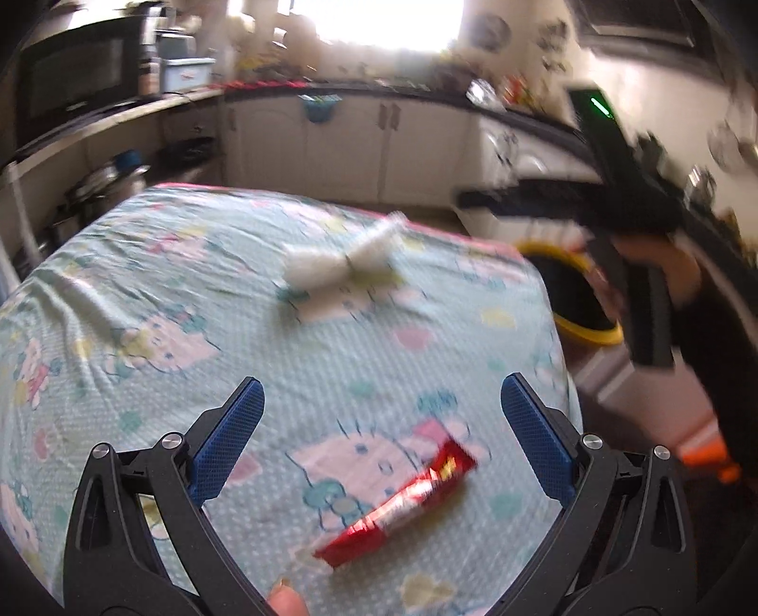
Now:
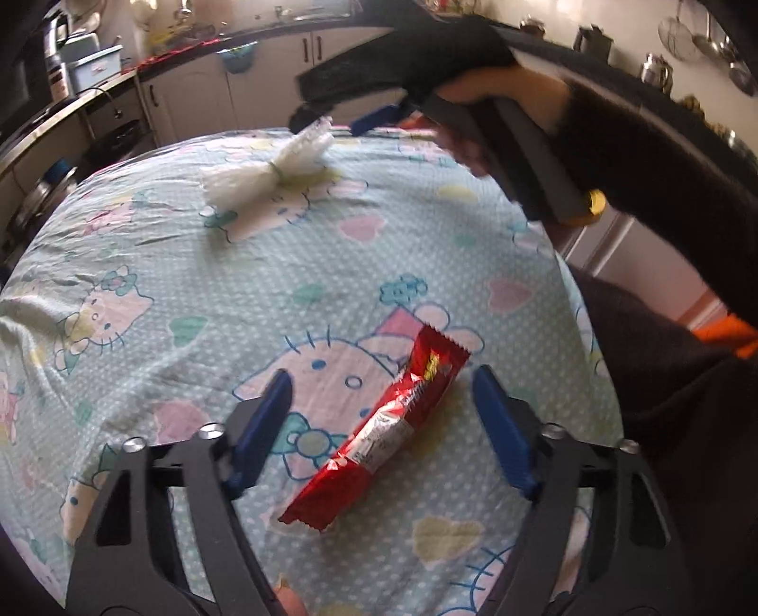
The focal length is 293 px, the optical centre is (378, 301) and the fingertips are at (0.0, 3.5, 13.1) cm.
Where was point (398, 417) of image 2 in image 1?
[415, 500]
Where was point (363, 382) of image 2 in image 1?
[392, 469]
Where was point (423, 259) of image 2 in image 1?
[457, 377]
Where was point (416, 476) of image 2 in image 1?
[416, 544]
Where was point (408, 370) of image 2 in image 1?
[428, 466]
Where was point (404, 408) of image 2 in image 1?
[421, 494]
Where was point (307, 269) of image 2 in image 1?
[363, 366]
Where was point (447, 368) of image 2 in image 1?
[458, 471]
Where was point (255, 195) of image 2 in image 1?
[327, 282]
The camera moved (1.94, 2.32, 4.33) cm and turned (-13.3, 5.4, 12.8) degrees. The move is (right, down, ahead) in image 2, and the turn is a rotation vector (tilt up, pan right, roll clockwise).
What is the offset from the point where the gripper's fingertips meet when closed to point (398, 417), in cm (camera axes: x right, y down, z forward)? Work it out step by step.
In image 1: (415, 500)
Lens distortion: too large to triangulate
Depth by eye ≈ 11.5 cm
Right of the camera ≈ 0.8 cm
Down from the camera ≈ 4.8 cm
From the fingertips = (right, down, depth) − fingertips = (0.8, 4.8, 11.5) − (0.0, 3.5, 13.1) = (0.8, 1.3, -1.6) cm
Between the fingers? yes
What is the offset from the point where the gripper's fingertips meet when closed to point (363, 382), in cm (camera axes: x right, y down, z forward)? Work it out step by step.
In image 1: (392, 469)
Lens distortion: too large to triangulate
Depth by eye ≈ 14.2 cm
Right of the camera = (x − centre x) × depth ÷ focal length = (363 − 378) × 14.2 ÷ 293 = -0.7 cm
Down from the camera = (y − centre y) × depth ÷ focal length = (382 − 301) × 14.2 ÷ 293 = 3.9 cm
From the fingertips = (right, down, depth) − fingertips = (-0.7, 3.9, 14.2) − (0.0, 3.5, 13.1) = (-0.7, 0.4, 1.1) cm
Between the fingers? maybe
